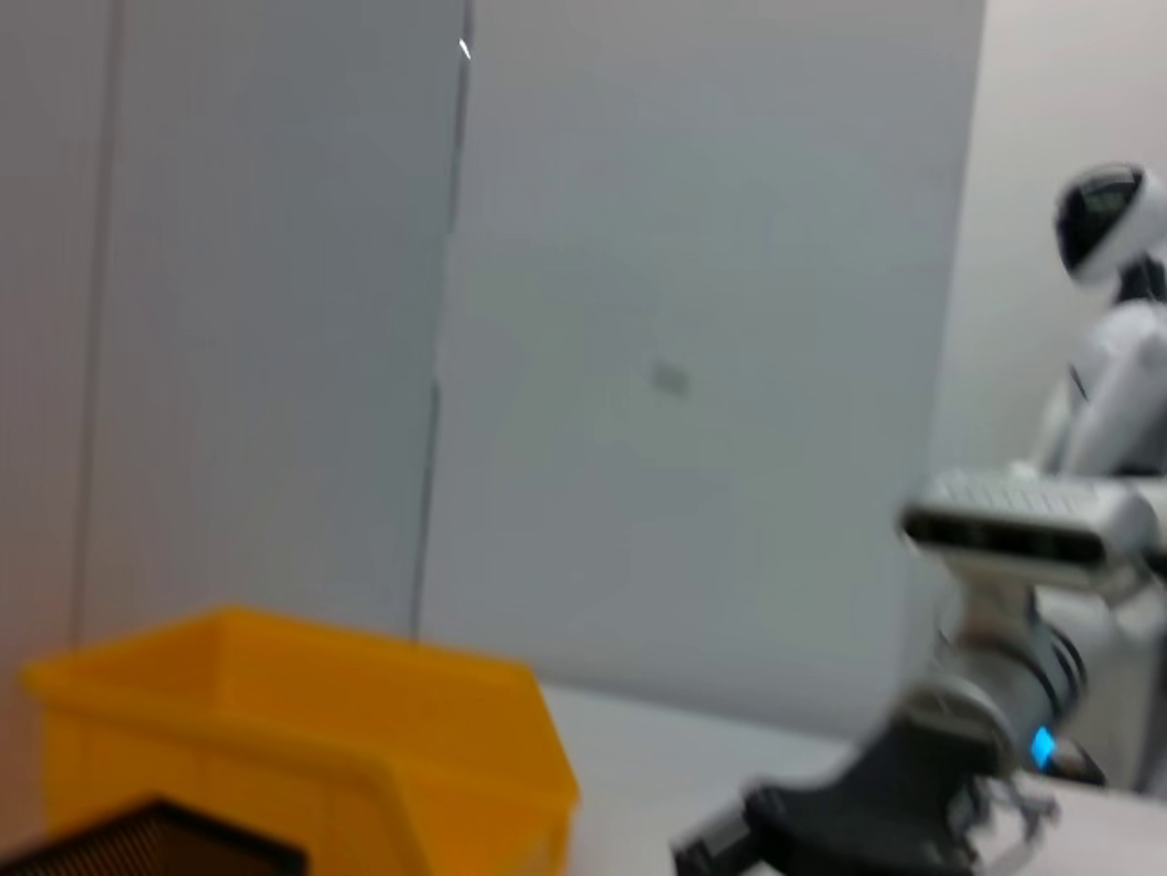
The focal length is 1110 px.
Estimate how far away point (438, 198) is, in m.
0.914
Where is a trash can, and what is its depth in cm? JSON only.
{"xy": [312, 749], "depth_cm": 44.1}
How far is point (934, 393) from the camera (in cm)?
86.2
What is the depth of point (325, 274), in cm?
75.8
